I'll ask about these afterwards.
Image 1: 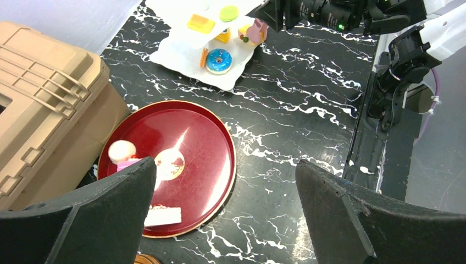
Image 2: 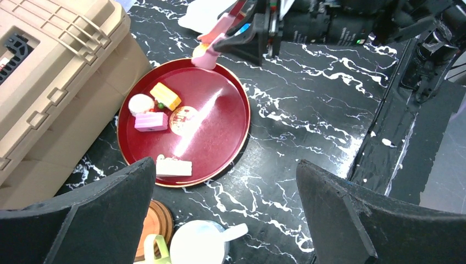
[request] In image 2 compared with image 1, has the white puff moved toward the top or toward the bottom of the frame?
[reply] toward the top
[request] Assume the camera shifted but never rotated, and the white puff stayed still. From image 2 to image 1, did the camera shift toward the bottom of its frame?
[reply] no
